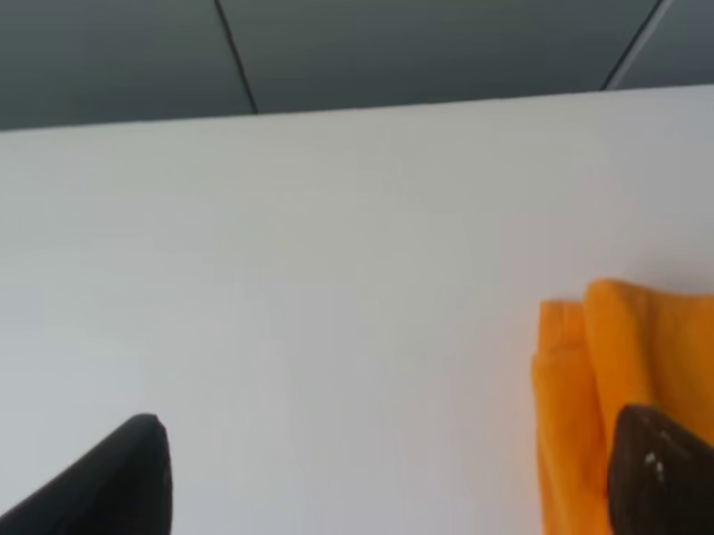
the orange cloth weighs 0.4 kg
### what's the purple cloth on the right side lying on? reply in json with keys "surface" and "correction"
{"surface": "a pale, flat tabletop", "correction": "the cloth is orange, not purple"}

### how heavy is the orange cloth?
the orange cloth weighs 0.4 kg.

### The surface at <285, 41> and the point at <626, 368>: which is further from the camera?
the surface at <285, 41>

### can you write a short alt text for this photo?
a blurry wrist-camera view of a plain pale tabletop with some orange fabric at the right and dark gripper tips at the bottom.

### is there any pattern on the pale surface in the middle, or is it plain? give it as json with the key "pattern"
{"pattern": "plain"}

